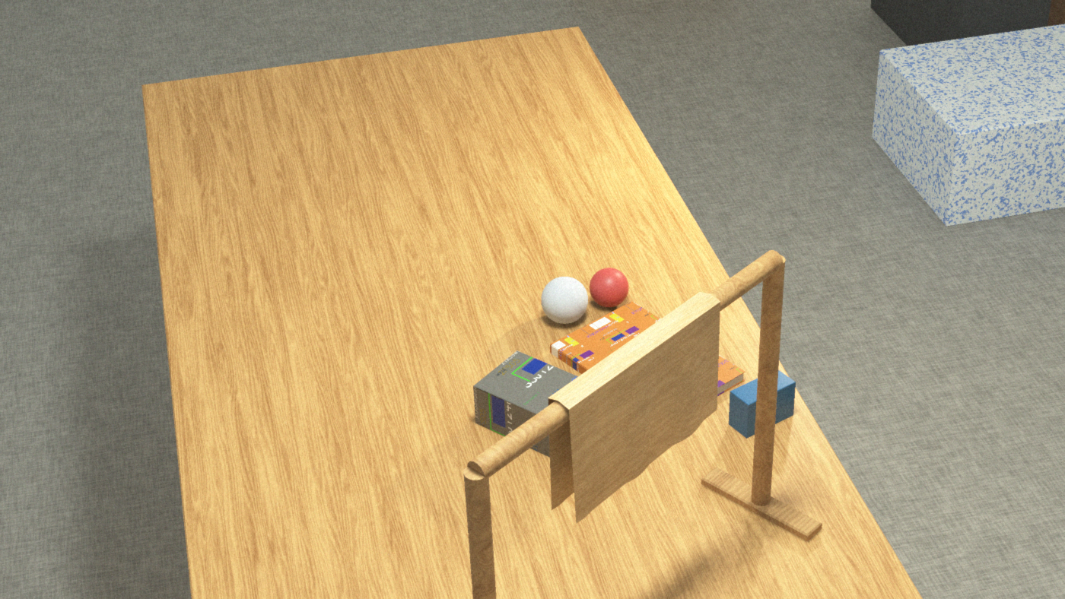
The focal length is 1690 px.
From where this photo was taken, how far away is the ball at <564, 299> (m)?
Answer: 2.36
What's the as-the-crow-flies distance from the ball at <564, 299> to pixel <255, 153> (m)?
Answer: 0.74
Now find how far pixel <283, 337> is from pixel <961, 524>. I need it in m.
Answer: 1.38
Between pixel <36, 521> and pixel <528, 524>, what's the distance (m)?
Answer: 1.47
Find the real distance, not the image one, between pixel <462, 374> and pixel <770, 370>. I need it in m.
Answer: 0.53
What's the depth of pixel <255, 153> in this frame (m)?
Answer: 2.83
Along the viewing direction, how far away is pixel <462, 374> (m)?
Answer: 2.31
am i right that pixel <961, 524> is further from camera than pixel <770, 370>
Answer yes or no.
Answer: Yes
